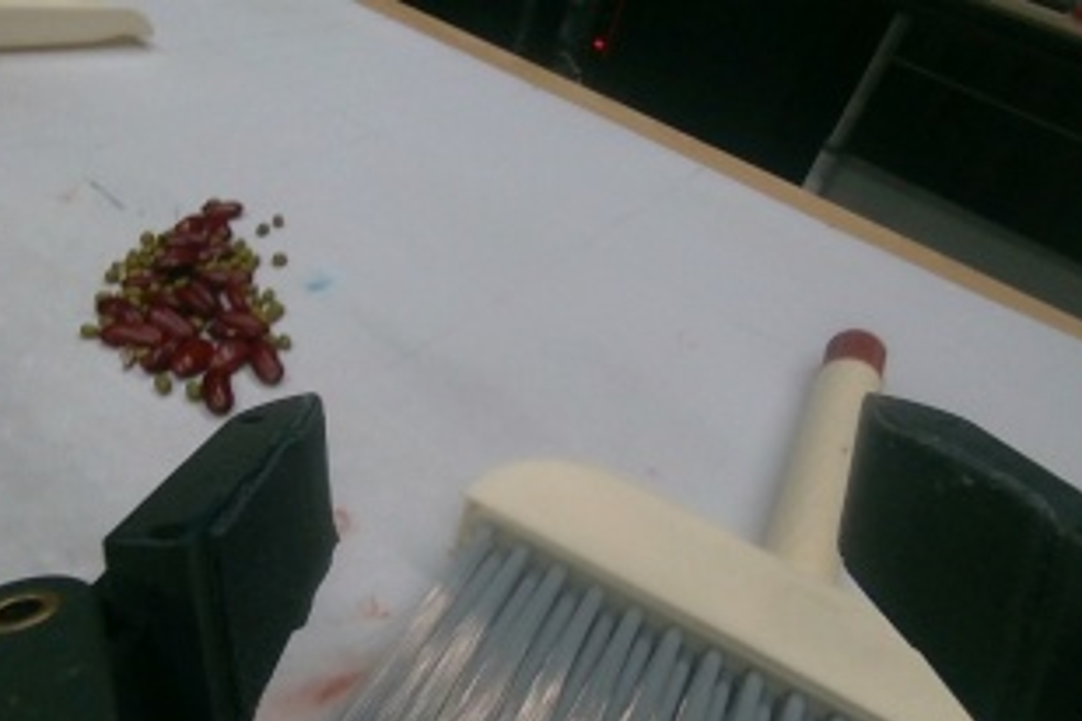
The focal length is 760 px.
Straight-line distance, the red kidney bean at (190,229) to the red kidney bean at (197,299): 45mm.
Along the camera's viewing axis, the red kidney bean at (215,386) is 212mm out.
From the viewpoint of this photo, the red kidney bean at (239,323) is 231mm away.
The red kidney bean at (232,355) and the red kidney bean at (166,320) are 24mm apart.
